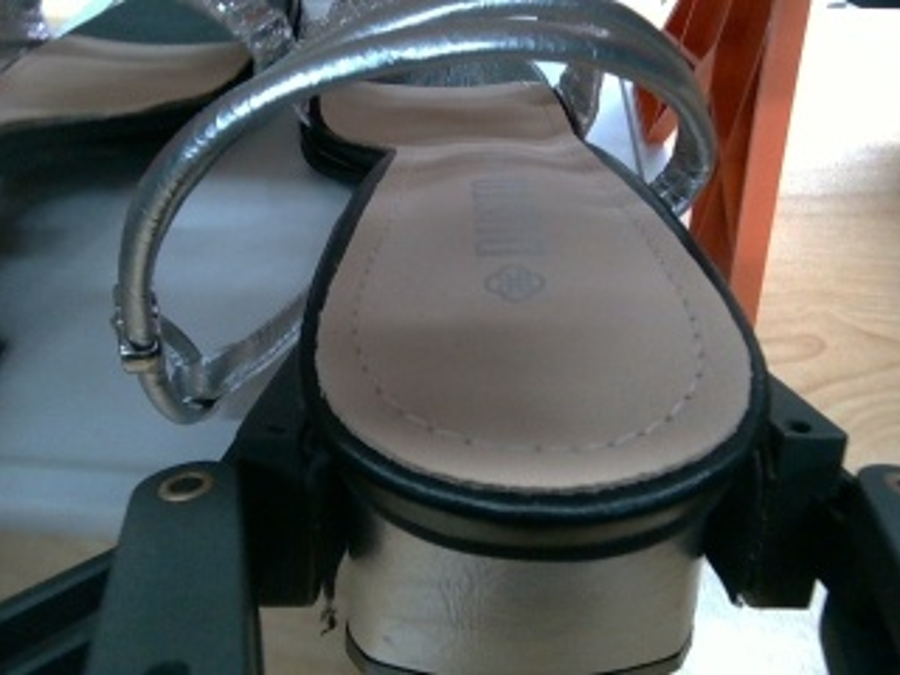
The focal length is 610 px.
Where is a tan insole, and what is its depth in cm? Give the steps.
Position in the image: (535, 358)
Endpoints: (330, 288), (712, 288)
Span in the image = 712 - 330 = 382 px
Real span ≈ 4.2 cm
Depth = focal length * real span / span in the image = 610 * 4.2 / 382 = 6.7 cm
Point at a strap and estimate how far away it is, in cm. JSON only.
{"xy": [414, 35], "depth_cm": 6.9}
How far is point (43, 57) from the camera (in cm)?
20.1
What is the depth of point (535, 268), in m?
0.07
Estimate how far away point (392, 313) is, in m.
0.07
